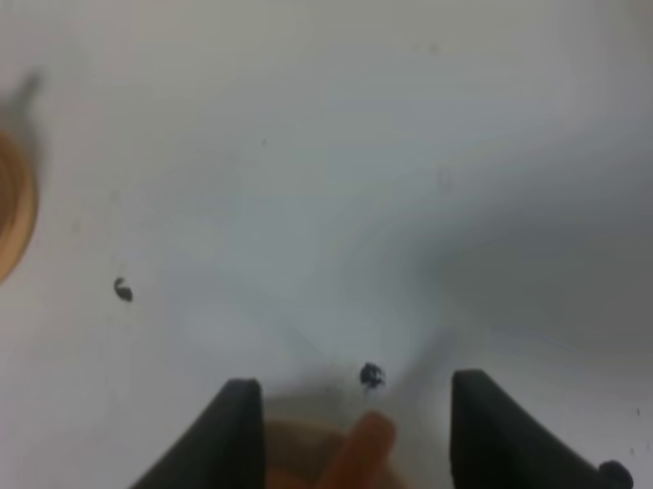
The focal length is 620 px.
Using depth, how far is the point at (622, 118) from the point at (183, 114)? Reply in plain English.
14.8 cm or so.
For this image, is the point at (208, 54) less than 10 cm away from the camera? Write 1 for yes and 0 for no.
0
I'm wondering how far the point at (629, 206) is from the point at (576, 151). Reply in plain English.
That's roughly 2.3 cm.
